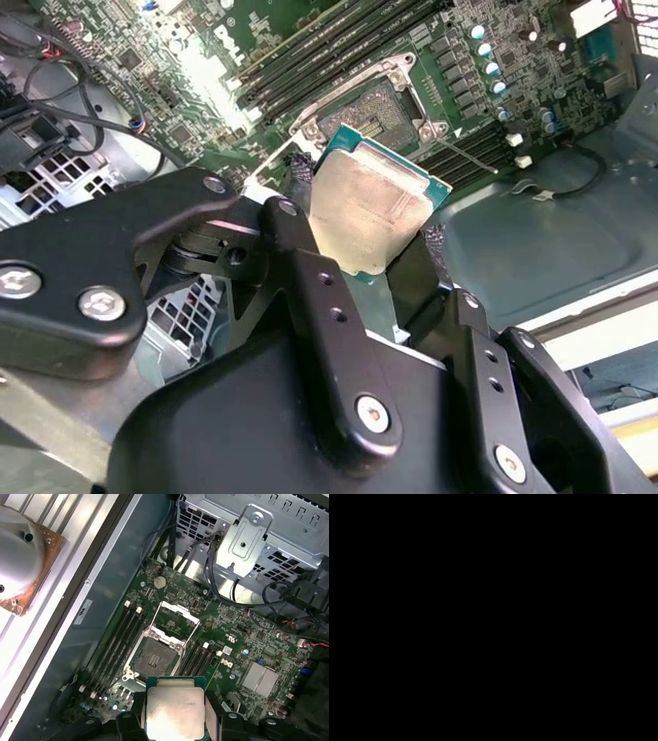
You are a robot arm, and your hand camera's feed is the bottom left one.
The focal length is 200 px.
How far into the scene is the pale silvery square cpu at column 175, row 710, counting from the camera?
1: 0.149 meters
2: 0.087 meters
1
How far back from the lens is point column 53, row 599?
1: 0.353 meters
2: 0.522 meters
3: 0.772 meters
4: 0.239 meters
1
At what distance from the camera does point column 72, row 692 appear?
1: 2.130 meters
2: 1.136 meters
3: 0.323 meters
4: 0.606 meters
3
If you measured straight from point column 175, row 659 to the pale silvery square cpu at column 175, row 710 with a ruler, what would you get?
1: 0.173 meters
2: 0.311 meters
1
Looking at this photo, is point column 173, row 707 or point column 302, row 614 farther from where the picture was taken?
1: point column 173, row 707
2: point column 302, row 614
2
